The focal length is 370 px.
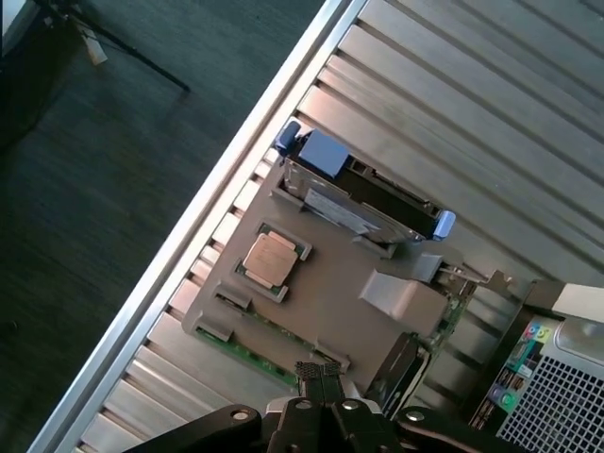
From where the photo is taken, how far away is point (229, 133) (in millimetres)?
1238

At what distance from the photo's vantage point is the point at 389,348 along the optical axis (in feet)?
1.216

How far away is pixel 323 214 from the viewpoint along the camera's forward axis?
0.353 m

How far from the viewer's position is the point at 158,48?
4.105 ft

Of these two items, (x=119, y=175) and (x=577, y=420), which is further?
(x=119, y=175)

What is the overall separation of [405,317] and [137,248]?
113.7cm

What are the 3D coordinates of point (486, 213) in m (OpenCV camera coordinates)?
(0.197, -0.018, 0.393)

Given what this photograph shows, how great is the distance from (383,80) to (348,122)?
0.059 meters

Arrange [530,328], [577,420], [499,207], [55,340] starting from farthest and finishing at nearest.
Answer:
1. [55,340]
2. [499,207]
3. [530,328]
4. [577,420]

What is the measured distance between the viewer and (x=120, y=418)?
37.2 cm

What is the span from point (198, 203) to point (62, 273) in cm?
106.4

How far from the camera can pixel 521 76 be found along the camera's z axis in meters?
0.400

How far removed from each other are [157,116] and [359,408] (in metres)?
1.308

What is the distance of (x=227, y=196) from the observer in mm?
383

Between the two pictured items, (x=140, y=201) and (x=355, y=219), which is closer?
(x=355, y=219)

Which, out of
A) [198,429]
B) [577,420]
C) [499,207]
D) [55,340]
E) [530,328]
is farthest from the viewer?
[55,340]

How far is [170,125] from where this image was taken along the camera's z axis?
1233 mm

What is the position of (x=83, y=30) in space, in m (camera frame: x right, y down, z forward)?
(-0.729, -0.671, 1.231)

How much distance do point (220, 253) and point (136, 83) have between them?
3.646ft

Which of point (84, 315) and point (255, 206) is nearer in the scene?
point (255, 206)

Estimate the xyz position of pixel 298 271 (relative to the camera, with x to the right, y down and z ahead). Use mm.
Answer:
(-2, 40, 372)

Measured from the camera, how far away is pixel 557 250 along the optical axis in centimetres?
39.3

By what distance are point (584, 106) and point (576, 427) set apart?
1.076ft
